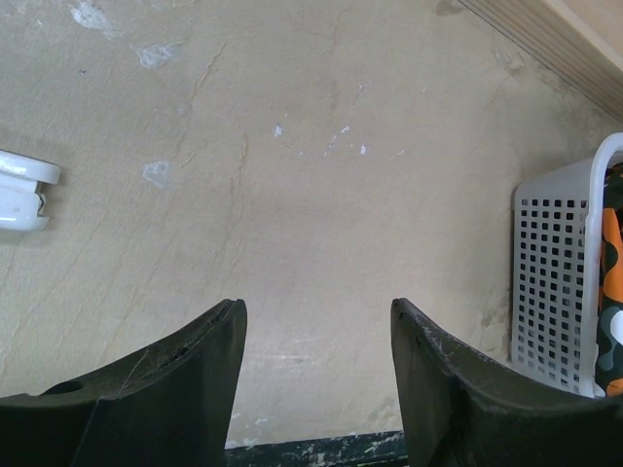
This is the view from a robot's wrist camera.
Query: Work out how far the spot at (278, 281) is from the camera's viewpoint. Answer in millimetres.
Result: 303 millimetres
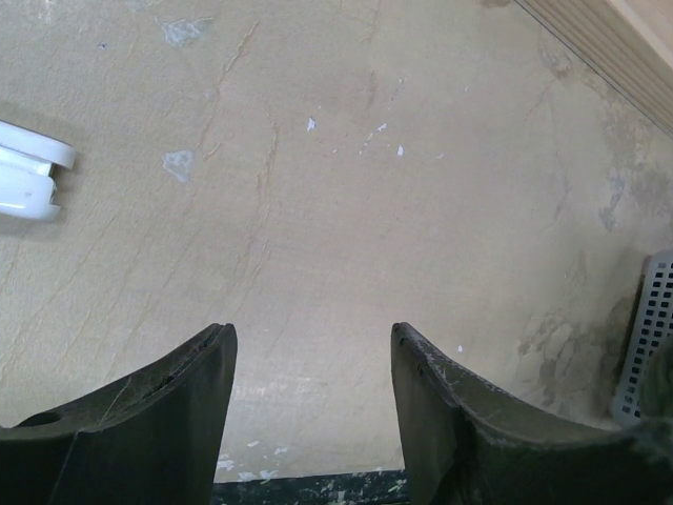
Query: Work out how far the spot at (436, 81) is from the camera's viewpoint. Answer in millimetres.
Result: 330 millimetres
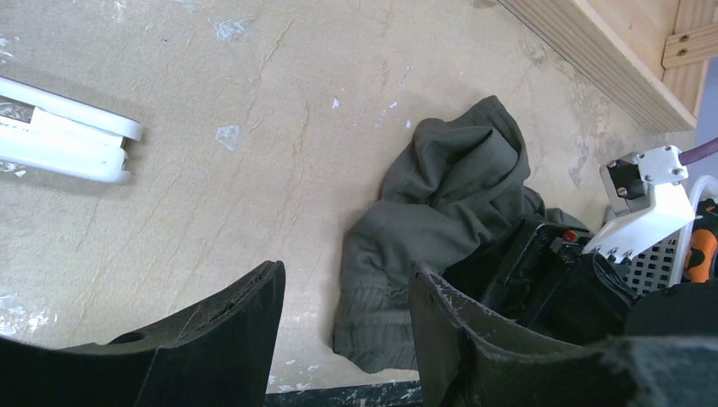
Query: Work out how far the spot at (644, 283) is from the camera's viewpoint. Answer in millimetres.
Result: 416 millimetres
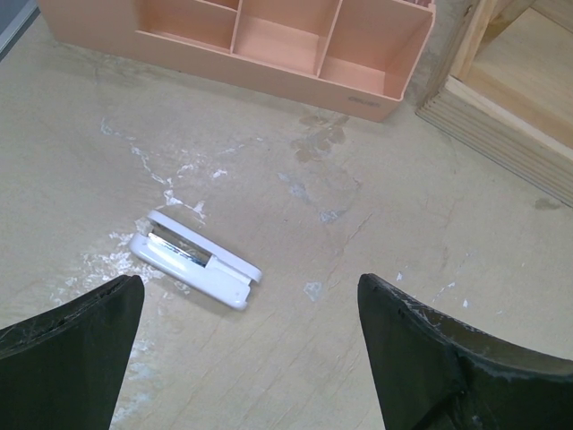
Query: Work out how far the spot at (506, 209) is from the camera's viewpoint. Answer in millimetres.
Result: 410 millimetres
